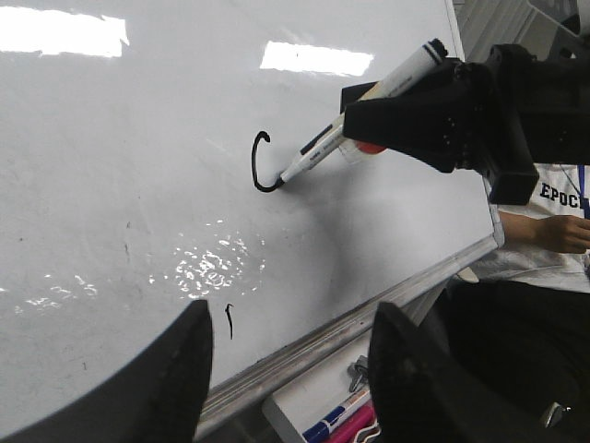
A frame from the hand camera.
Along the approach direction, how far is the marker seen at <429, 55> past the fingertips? 0.176 m
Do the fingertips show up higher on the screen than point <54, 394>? yes
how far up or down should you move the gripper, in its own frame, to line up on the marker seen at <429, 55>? up by 0.059 m
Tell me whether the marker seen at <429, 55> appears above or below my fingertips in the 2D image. above
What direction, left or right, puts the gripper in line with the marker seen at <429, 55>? right
